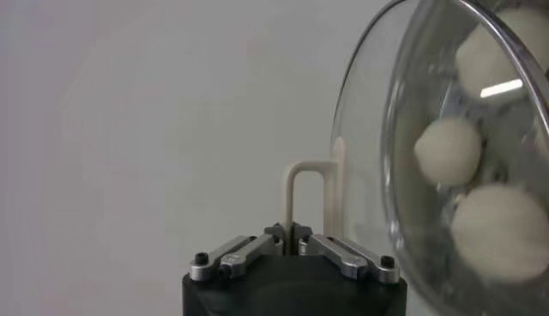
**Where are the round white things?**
They are under the clear lid, on the right.

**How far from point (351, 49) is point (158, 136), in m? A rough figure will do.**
0.40

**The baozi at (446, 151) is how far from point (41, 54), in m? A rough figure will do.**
0.69

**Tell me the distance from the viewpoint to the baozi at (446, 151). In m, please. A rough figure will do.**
0.30

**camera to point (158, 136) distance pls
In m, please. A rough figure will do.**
0.51

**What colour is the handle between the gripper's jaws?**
Off-white

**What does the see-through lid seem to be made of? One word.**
Glass

